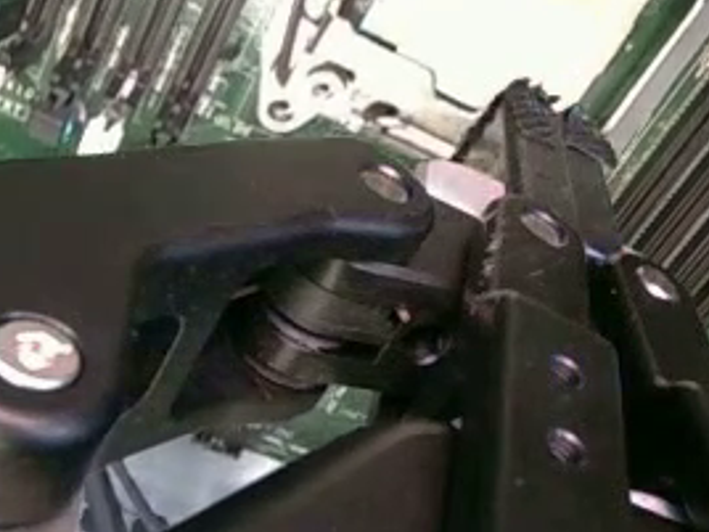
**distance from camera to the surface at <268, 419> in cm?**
10.8 cm

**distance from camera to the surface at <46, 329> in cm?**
7.4 cm

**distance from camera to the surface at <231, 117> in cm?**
21.8 cm

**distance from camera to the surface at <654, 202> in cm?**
22.0 cm

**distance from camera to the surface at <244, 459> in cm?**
29.6 cm

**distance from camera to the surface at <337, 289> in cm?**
10.7 cm

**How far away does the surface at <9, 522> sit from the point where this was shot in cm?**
7.2 cm

